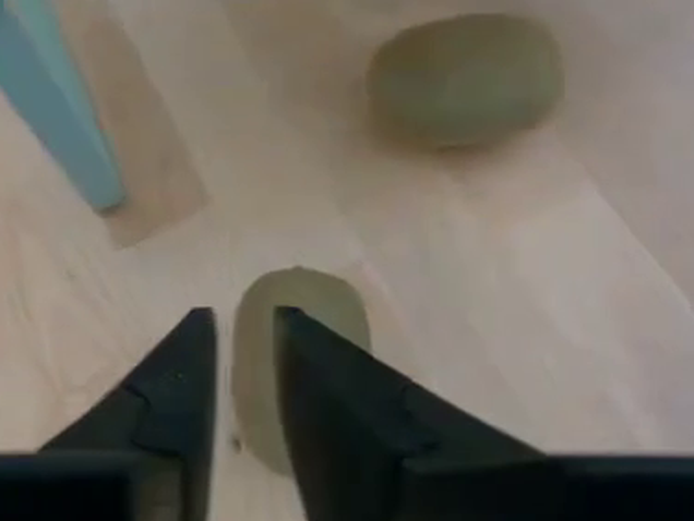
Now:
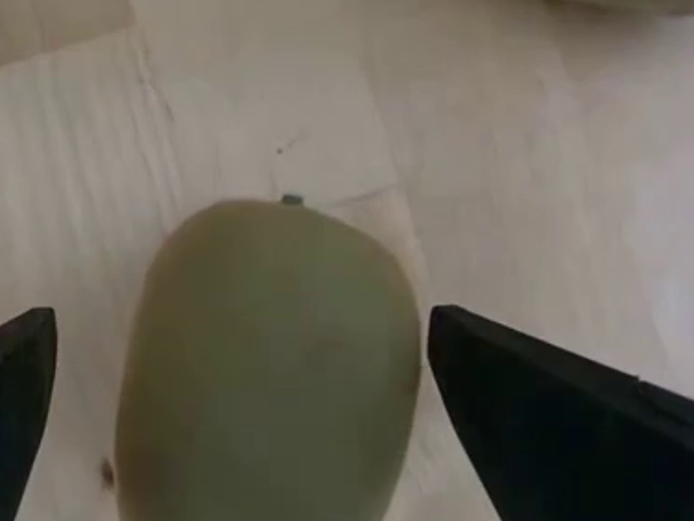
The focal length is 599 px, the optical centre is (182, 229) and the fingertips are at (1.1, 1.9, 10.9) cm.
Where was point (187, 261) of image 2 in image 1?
[253, 303]
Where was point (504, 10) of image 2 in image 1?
[407, 161]
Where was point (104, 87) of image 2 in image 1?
[201, 236]
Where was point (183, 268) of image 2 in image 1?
[249, 305]
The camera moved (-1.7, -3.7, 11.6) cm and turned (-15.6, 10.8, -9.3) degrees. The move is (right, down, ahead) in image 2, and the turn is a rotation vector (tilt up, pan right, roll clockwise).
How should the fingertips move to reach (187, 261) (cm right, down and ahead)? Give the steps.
Match in image 1: (253, 303)
Lens distortion: small
Corrected for the turn = (253, 303) rotated by (15.6, -10.8, 9.3) degrees = (140, 140)
Shift in y = 140 - 261 = -121 px
Pixels from centre = 140 - 229 = -89 px
Depth = (focal length * move down - pixels from centre * move ahead) / shift = (599 * (-3.7) - (-89) * 11.6) / (-121) = (-2216.3 - (-1032.4)) / (-121) = -1183.9 / (-121) = 9.8 cm
Right of the camera = (x - centre x) * depth / focal length = (187 - 182) * 9.8 / 599 = 0.1 cm
Down from the camera = (y - centre y) * depth / focal length = (261 - 229) * 9.8 / 599 = 0.5 cm
Offset = (right, down, depth) - fingertips = (0.1, 0.5, 9.8) - (1.1, 1.9, 10.9) = (-1.0, -1.4, -1.1) cm
Is that point where the fingertips would close? maybe
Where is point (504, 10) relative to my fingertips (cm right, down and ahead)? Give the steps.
Match in image 1: (407, 161)
Lens distortion: small
Corrected for the turn = (407, 161) rotated by (15.6, -10.8, 9.3) degrees = (316, 25)
Shift in x = 316 - 504 = -188 px
Pixels from centre = 316 - 182 = 134 px
Depth = (focal length * move right - pixels from centre * move ahead) / shift = (599 * (-1.7) - 134 * 11.6) / (-188) = (-1018.3 - 1554.4) / (-188) = -2572.7 / (-188) = 13.7 cm
Right of the camera ~ 7.5 cm
Down from the camera ~ -5.1 cm
Offset = (right, down, depth) - fingertips = (7.5, -5.1, 13.7) - (1.1, 1.9, 10.9) = (6.4, -7.0, 2.8) cm
Is that point where the fingertips would close? no
